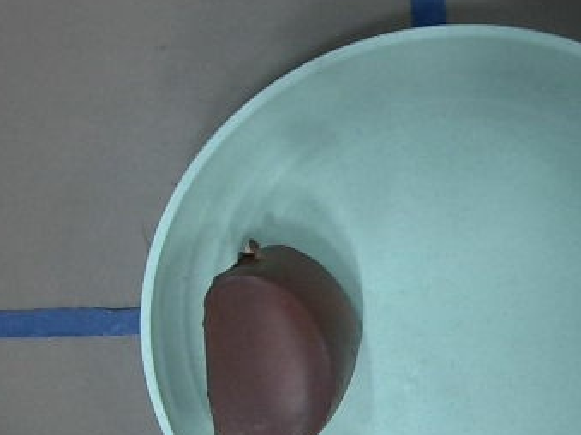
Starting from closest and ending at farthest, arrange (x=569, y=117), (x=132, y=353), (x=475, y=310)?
(x=569, y=117), (x=475, y=310), (x=132, y=353)

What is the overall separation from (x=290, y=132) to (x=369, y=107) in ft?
0.083

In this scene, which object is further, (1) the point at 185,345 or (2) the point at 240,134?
(1) the point at 185,345

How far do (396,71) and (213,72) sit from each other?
0.061 m

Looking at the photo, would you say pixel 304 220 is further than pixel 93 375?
No

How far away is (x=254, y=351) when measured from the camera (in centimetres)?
23.6

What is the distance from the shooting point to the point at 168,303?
0.259 metres

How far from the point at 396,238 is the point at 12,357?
0.475 ft

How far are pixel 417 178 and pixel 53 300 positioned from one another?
134 millimetres

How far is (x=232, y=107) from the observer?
0.843 feet

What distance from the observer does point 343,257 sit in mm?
261

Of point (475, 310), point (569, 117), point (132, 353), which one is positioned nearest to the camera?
point (569, 117)

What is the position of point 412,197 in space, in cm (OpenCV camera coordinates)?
(3.9, -0.6, 25.1)

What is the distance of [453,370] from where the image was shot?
10.47 inches

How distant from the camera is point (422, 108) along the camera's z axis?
241 mm

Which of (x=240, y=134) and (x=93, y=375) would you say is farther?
(x=93, y=375)

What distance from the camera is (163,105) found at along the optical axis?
0.855ft

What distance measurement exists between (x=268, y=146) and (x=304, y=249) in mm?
38

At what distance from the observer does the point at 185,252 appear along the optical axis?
0.256 meters

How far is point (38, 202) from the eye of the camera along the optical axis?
0.913 ft

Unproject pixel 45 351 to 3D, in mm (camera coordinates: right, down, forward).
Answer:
(-86, 47, 295)

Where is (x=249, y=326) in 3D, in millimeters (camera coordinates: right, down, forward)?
(-12, 32, 234)

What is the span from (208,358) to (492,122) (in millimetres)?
112
